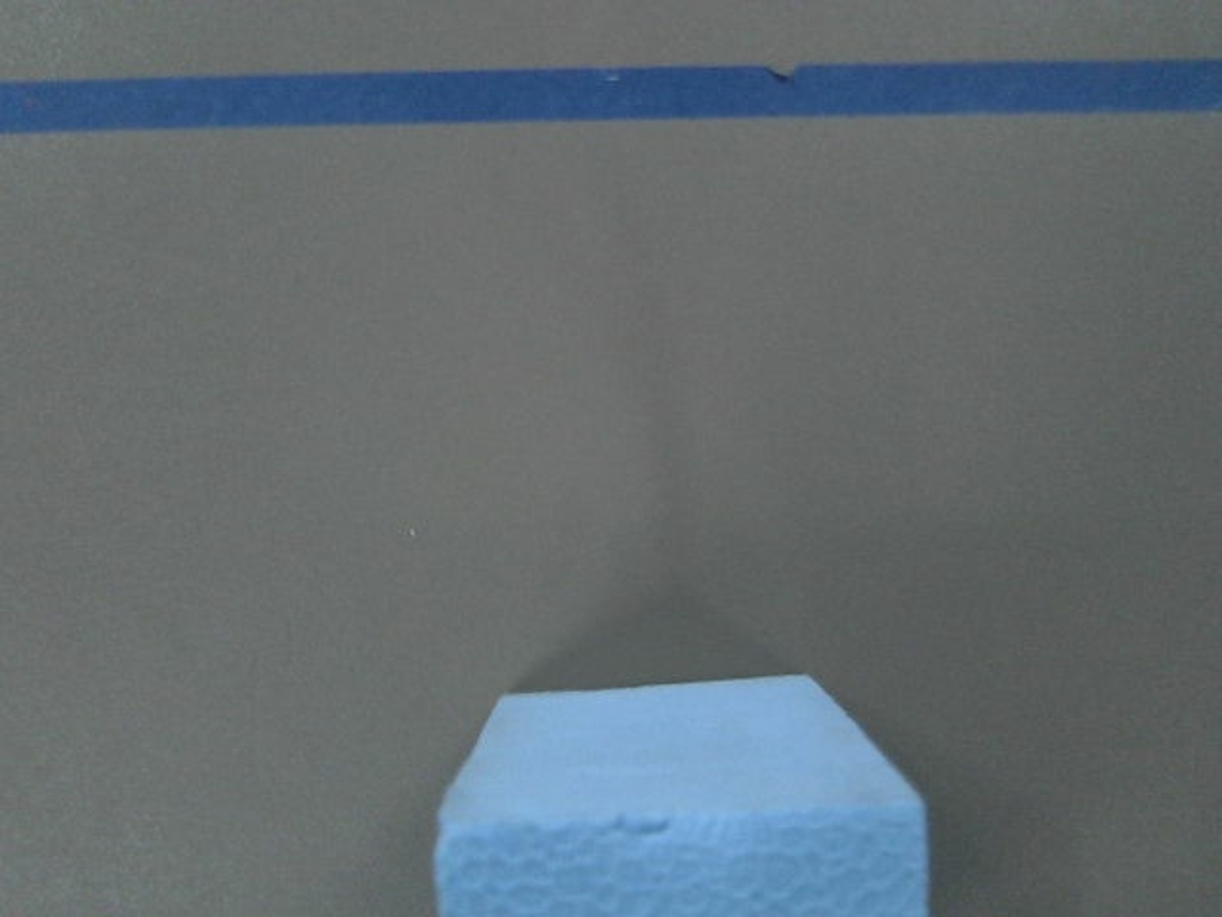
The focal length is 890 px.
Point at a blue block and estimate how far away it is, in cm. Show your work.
Location: (707, 797)
Opposite edges: (445, 796), (917, 796)
Size in pixels = 917 − 445 = 472 px
Real size ≈ 6.3 cm
Depth = focal length × real size / size in pixels = 890 × 6.3 / 472 = 11.9 cm
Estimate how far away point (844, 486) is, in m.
0.174
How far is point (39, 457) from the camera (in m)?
0.174
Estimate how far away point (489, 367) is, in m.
0.174
